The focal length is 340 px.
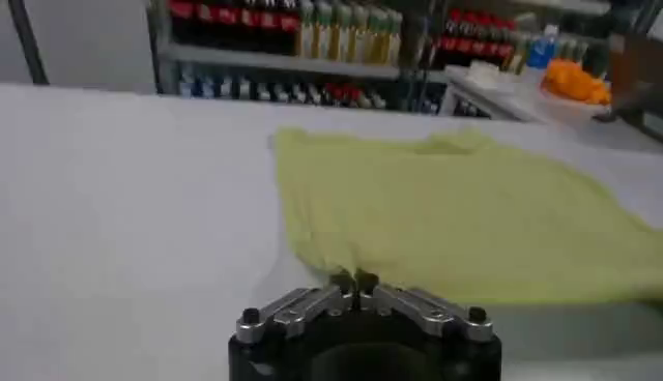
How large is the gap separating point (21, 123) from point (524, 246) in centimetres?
66.3

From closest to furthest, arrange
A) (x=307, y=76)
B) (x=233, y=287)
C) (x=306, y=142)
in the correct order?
(x=233, y=287)
(x=306, y=142)
(x=307, y=76)

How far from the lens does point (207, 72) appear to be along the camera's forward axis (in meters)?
1.416

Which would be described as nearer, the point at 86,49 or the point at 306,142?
the point at 306,142

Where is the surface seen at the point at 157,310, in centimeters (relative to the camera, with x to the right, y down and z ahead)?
(-13.3, 8.8, 25.9)

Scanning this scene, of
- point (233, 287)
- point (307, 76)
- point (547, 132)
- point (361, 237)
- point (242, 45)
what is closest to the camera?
point (233, 287)

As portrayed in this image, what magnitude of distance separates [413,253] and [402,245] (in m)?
0.014

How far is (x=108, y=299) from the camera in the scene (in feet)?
0.853

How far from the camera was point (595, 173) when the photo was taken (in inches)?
24.64

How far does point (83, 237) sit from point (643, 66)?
1236mm

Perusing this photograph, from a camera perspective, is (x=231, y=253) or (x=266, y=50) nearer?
(x=231, y=253)

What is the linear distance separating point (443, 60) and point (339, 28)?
1.617 feet

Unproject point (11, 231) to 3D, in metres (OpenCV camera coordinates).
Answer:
(-0.286, 0.033, 0.303)

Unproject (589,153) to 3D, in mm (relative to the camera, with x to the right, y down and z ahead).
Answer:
(539, -86, 710)

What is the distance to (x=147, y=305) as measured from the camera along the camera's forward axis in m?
0.261

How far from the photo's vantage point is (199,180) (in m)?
0.413

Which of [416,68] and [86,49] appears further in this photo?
[86,49]

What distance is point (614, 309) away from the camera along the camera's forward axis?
1.096 ft

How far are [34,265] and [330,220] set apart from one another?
0.262 metres

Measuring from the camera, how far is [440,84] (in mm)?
1567

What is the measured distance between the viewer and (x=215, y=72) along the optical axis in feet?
4.628

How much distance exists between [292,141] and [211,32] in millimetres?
916

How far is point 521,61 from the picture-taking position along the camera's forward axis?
5.091 ft
